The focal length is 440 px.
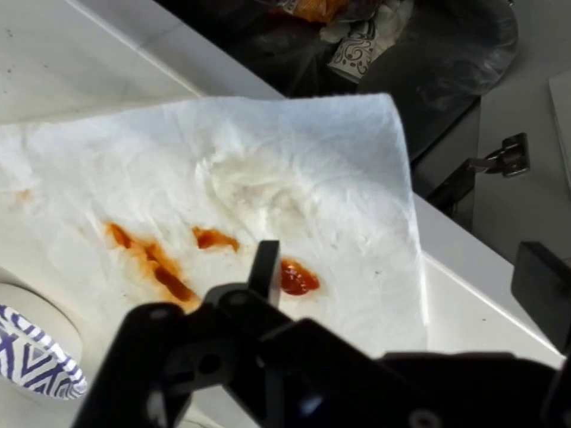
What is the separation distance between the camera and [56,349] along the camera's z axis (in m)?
0.362

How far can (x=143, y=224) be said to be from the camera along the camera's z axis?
0.902 ft

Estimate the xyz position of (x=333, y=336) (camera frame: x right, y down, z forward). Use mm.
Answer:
(10, 26, 93)

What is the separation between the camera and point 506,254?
0.871 feet

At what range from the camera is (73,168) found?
265 millimetres

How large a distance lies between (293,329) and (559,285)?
85mm

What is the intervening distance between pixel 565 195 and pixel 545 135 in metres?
0.081

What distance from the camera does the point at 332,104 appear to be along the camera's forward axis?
6.70 inches

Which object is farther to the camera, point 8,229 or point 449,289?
point 8,229

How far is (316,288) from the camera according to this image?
0.255 metres

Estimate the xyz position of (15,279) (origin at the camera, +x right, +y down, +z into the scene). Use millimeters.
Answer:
(-231, 57, 391)

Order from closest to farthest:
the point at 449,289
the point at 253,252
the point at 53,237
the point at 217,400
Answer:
the point at 449,289
the point at 253,252
the point at 53,237
the point at 217,400

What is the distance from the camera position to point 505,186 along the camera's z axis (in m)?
0.315

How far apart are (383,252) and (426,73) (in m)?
0.345

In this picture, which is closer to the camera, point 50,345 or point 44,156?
point 44,156

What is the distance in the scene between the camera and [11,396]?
24.82 inches

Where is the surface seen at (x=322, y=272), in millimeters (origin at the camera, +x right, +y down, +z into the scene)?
(21, 33, 244)

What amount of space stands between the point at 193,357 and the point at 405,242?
12.8cm

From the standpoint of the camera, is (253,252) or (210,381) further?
(253,252)

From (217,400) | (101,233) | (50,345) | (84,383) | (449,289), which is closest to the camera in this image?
(449,289)

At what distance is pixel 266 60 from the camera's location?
70.4 centimetres

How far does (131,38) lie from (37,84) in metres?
0.069

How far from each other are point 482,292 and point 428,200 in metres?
0.185
